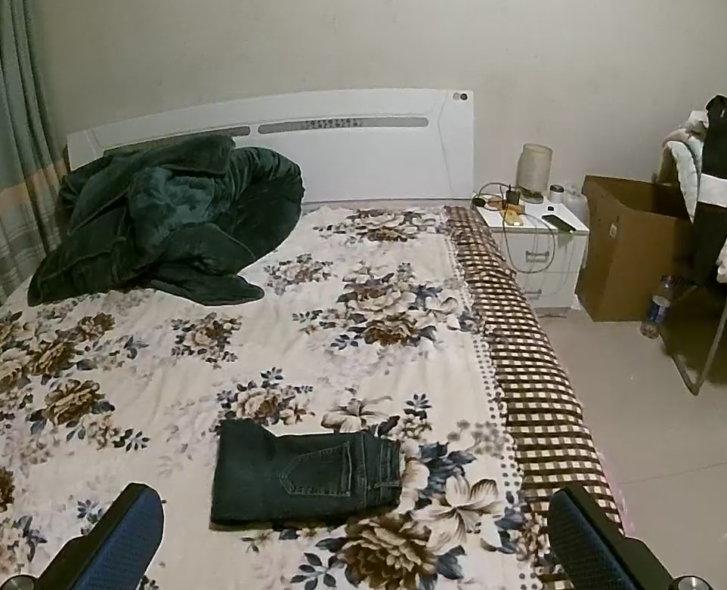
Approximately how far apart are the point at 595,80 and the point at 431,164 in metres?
0.901

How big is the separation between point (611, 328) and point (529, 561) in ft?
5.463

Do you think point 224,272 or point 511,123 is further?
point 511,123

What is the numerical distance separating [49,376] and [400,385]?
2.945 feet

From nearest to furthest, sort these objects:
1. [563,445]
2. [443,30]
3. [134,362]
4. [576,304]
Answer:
[563,445], [134,362], [443,30], [576,304]

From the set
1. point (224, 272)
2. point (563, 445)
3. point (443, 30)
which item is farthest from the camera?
point (443, 30)

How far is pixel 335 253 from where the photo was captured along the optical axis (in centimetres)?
152.1

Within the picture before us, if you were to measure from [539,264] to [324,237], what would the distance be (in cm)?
91.5

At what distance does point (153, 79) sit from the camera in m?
1.739

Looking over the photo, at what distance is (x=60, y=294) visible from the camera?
131.5 cm

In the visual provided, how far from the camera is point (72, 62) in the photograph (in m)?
1.633

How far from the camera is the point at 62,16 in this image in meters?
1.509

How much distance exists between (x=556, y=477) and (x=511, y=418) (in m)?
0.160

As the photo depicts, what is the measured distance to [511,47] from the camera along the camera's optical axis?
1749 mm

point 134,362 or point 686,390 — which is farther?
point 686,390

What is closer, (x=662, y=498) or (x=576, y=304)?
(x=662, y=498)

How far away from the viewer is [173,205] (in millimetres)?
1366

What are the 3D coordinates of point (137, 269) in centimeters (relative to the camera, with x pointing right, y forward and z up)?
(-68.3, 130.4, 9.3)

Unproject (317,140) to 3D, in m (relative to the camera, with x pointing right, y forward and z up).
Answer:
(-0.191, 1.892, 0.652)

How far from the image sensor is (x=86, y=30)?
1571mm

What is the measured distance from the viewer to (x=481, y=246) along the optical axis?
62.03 inches

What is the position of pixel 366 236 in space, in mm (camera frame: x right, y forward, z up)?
(12, 1629, 204)

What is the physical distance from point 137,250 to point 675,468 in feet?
6.365
